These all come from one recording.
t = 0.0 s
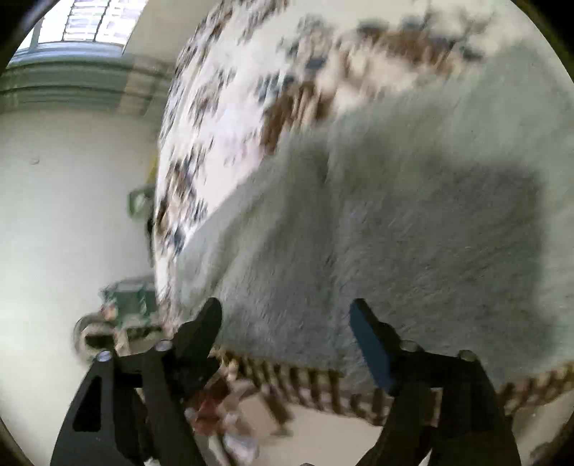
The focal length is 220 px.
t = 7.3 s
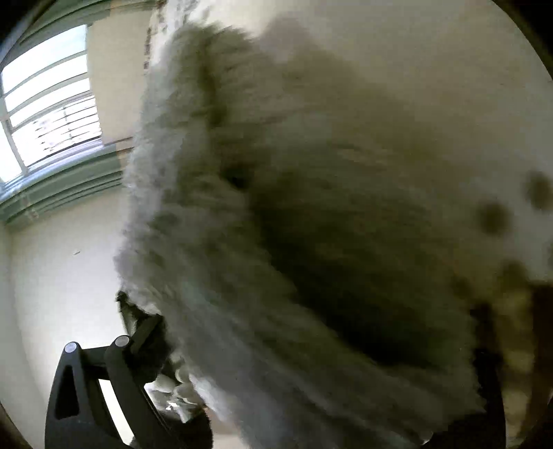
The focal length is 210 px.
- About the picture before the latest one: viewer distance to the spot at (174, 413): 0.04 m
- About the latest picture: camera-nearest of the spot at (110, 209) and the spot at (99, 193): The spot at (99, 193)
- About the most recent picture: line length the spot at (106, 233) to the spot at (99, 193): 0.45 m
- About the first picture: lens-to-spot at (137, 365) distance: 0.06 m
